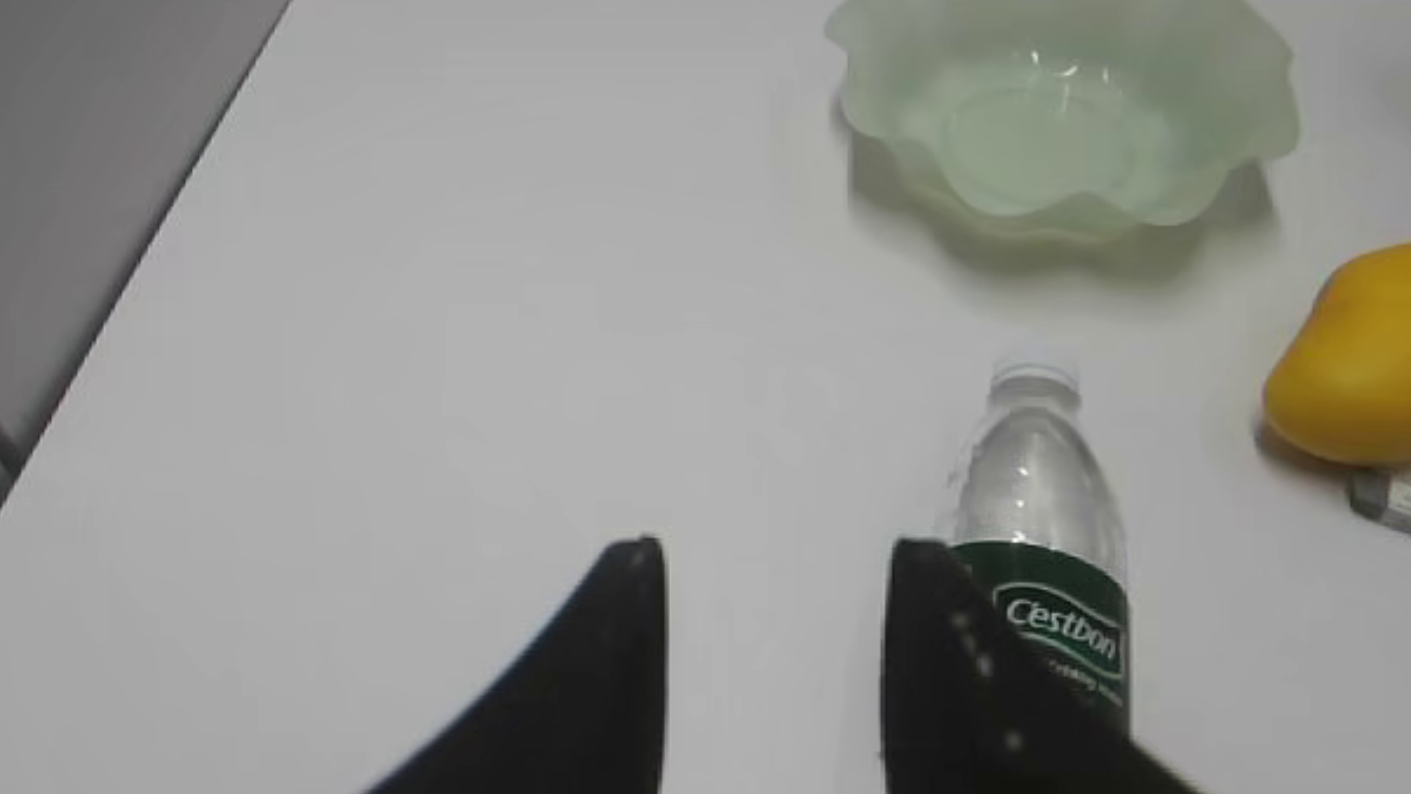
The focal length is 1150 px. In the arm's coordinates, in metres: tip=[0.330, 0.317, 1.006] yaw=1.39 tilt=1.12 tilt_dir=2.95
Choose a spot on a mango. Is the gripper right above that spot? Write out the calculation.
Mango: at (1386, 355)
Spot straight below the gripper: below the image
Error right in the image ≈ 0.223 m
Error up in the image ≈ 0.211 m
Image right, in the arm's axes = (cos(yaw), sin(yaw)) = (cos(1.39), sin(1.39)) = (0.180, 0.984)
Image up, in the arm's axes = (-sin(yaw), cos(yaw)) = (-0.984, 0.180)
Move = error right * image right + error up * image up = 0.223 * (0.180, 0.984) + 0.211 * (-0.984, 0.180) = (-0.167, 0.257) m
Target = tip + move = (0.330, 0.317) + (-0.167, 0.257) = (0.163, 0.574) m
Length of the move = sqrt((-0.167)^2 + 0.257^2) = 0.306 m
Lined up (within 0.02 m)? 0.306 >= 0.02, so no
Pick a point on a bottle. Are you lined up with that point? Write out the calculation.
Bottle: at (1045, 546)
Spot straight below the gripper: below the image
Error right in the image ≈ 0.093 m
Error up in the image ≈ 0.134 m
Image right, in the arm's axes = (cos(yaw), sin(yaw)) = (cos(1.39), sin(1.39)) = (0.180, 0.984)
Image up, in the arm's axes = (-sin(yaw), cos(yaw)) = (-0.984, 0.180)
Move = error right * image right + error up * image up = 0.093 * (0.180, 0.984) + 0.134 * (-0.984, 0.180) = (-0.115, 0.116) m
Target = tip + move = (0.330, 0.317) + (-0.115, 0.116) = (0.215, 0.433) m
Length of the move = sqrt((-0.115)^2 + 0.116^2) = 0.163 m
Lined up (within 0.02 m)? 0.163 >= 0.02, so no
